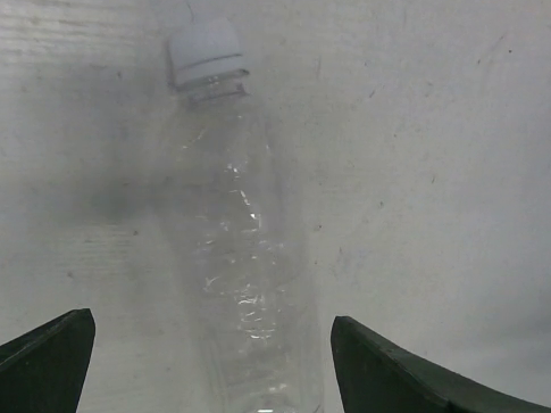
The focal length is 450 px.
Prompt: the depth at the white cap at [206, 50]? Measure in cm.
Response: 20.6 cm

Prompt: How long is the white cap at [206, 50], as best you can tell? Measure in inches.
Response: 1.3 in

